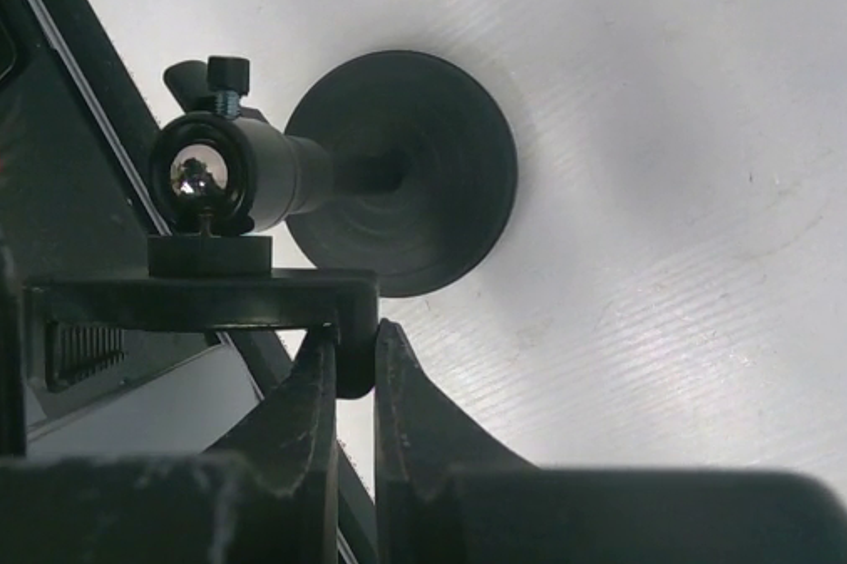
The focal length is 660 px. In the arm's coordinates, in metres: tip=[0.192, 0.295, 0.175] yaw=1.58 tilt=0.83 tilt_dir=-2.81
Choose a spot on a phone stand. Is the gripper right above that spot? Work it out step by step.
Phone stand: pixel (404, 169)
Spot straight below the gripper: (472, 265)
Gap right in the image ~ -0.032 m
Gap up in the image ~ 0.042 m
Image right, in the arm's axes = (cos(yaw), sin(yaw)) = (cos(1.58), sin(1.58)) = (-0.009, 1.000)
Image up, in the arm's axes = (-sin(yaw), cos(yaw)) = (-1.000, -0.009)
Move = gap right * image right + gap up * image up = -0.032 * (-0.009, 1.000) + 0.042 * (-1.000, -0.009) = (-0.042, -0.032) m
Target = tip + move = (0.192, 0.295) + (-0.042, -0.032) = (0.150, 0.263) m
Distance to move = sqrt((-0.042)**2 + (-0.032)**2) = 0.053 m
Lined up (within 0.02 m)? 0.053 >= 0.02, so no
